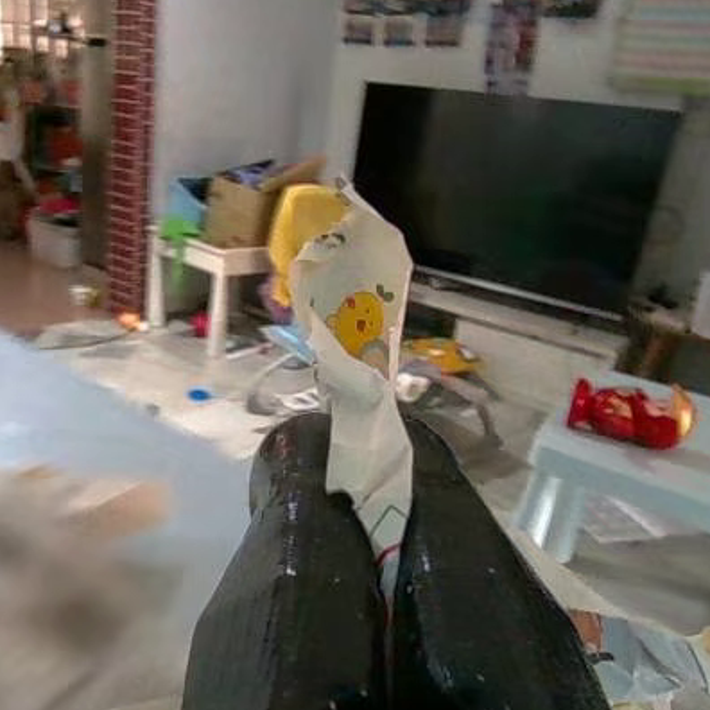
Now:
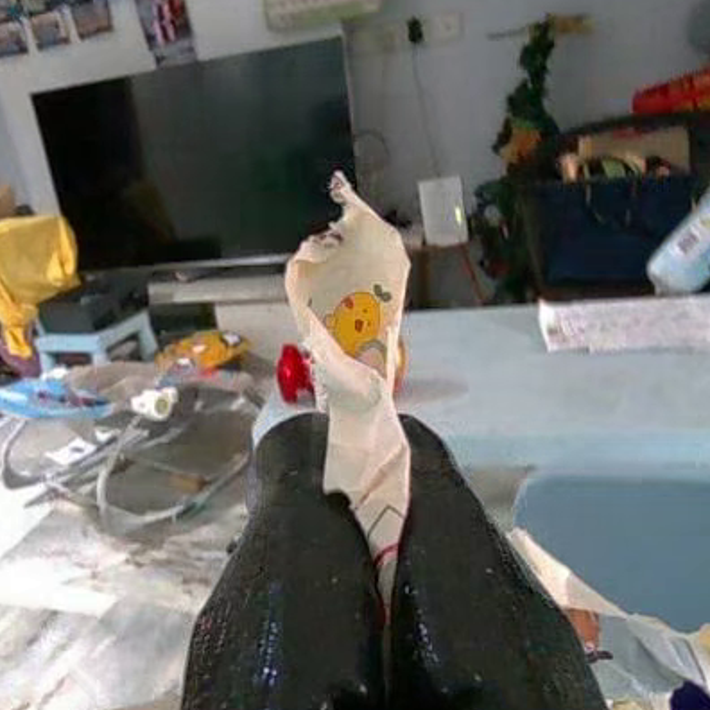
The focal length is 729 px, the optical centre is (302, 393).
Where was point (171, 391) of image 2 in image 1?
[423, 381]
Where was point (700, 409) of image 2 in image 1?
out of view
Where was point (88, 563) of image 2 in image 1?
hidden
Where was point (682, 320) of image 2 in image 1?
out of view
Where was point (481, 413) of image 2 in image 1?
out of view
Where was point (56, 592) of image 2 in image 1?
hidden
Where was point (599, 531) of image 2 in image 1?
out of view
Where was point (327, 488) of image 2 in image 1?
on the gripper
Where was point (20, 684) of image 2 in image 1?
hidden
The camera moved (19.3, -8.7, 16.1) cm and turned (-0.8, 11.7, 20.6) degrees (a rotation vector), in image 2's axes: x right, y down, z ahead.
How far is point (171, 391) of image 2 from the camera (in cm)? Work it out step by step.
Match in image 1: (423, 381)
Lens distortion: small
Without the rotation = (423, 381) rotated by (0.8, -11.7, -20.6) degrees = (263, 356)
Parallax in x = 263 - 171 = 92 px
Pixels from centre = 263 - 302 = -39 px
Depth = (focal length · move right - pixels from centre · move ahead) / parallax = (729 · 19.3 - (-39) · 16.1) / 92 = (14069.7 - (-627.9)) / 92 = 14697.6 / 92 = 159.8 cm
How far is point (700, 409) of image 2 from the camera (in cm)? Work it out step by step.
Match in image 1: out of view, so can't triangulate
Depth by eye ≈ 90.3 cm
